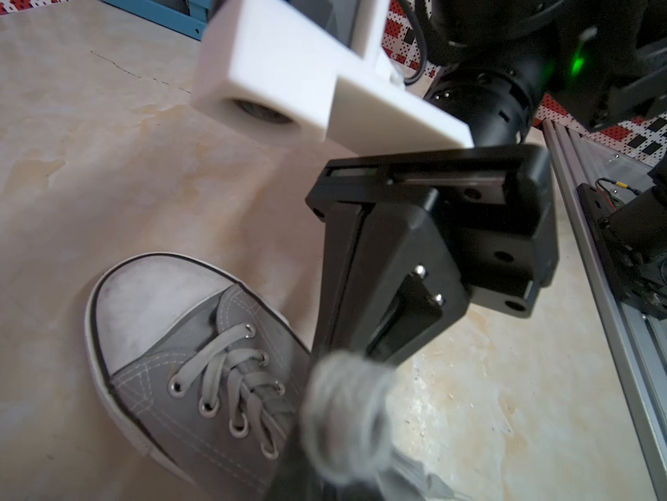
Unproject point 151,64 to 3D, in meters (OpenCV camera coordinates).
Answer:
(-0.213, -0.203, 0.314)

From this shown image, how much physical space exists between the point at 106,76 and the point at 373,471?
39.4 cm

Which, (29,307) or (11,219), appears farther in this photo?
(11,219)

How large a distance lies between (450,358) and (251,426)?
158 mm

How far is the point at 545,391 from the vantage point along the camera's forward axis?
0.231 metres

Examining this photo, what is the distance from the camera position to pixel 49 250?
174 millimetres

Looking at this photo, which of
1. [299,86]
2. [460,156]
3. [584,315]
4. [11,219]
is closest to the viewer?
[299,86]

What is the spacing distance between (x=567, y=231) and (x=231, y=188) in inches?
16.40

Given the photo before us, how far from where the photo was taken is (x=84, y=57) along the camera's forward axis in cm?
28.7

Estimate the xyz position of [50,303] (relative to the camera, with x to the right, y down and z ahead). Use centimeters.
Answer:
(-16.8, 2.9, 15.9)

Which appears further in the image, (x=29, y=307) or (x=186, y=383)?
(x=29, y=307)

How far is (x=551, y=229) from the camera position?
3.89 inches

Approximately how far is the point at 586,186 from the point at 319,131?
0.527 m

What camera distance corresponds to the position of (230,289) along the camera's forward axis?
0.160 m

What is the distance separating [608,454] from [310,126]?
0.304m

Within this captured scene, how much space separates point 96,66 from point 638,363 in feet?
1.999

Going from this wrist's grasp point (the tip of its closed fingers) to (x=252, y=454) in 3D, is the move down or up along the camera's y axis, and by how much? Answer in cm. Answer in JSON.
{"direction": "down", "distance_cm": 3.2}

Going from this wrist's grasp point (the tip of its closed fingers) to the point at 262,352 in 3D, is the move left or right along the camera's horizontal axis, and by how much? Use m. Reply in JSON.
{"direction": "left", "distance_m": 0.032}

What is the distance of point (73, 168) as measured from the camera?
21.1 centimetres

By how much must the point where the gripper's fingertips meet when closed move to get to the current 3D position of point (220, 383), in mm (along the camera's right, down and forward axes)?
(-48, 9, 34)

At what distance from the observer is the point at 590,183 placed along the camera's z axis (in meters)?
0.471

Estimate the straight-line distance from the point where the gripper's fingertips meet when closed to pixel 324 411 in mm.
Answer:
19

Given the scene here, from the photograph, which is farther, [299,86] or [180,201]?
[180,201]

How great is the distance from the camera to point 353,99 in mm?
81

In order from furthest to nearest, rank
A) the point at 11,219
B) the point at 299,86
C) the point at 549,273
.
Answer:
the point at 11,219 → the point at 549,273 → the point at 299,86

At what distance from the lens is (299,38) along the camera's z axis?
6.5cm

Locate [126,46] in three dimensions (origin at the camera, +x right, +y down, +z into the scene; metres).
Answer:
(-0.246, -0.226, 0.318)
